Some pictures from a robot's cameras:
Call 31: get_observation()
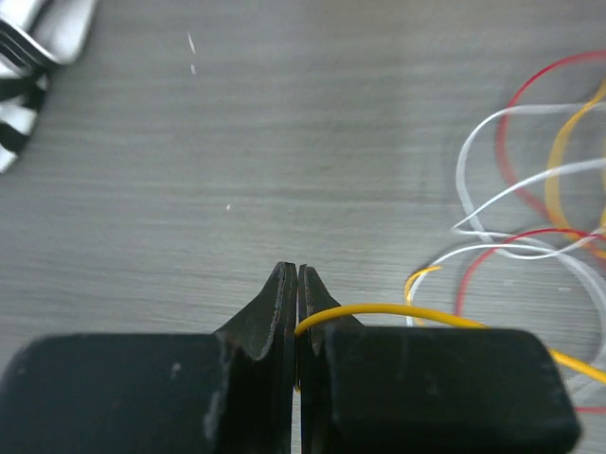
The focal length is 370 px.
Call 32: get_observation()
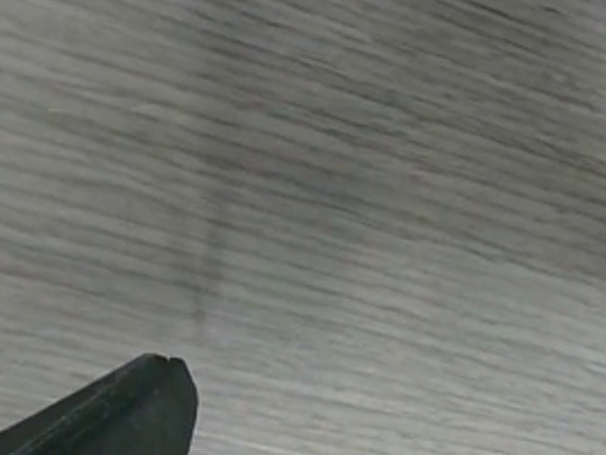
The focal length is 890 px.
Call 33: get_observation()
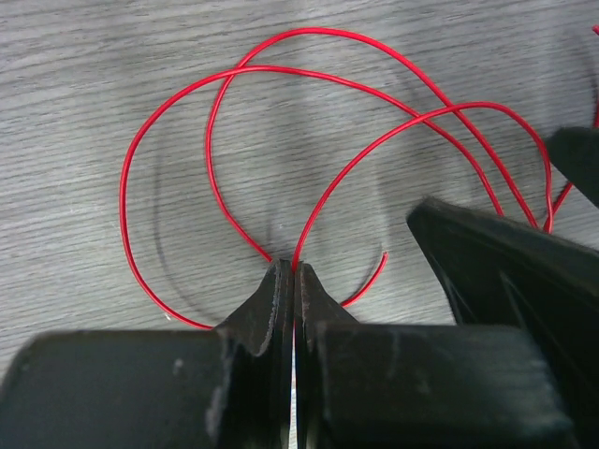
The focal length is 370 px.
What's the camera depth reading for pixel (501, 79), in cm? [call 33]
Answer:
14.7cm
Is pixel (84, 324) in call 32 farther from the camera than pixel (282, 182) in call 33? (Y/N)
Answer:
Y
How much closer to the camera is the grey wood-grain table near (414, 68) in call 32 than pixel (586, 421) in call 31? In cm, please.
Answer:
11.6cm
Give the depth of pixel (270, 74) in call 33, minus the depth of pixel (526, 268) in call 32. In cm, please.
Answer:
-2.4cm
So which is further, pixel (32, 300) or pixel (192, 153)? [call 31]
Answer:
pixel (32, 300)
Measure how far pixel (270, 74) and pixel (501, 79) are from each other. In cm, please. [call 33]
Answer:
9.3cm
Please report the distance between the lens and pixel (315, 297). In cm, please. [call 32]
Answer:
16.2cm
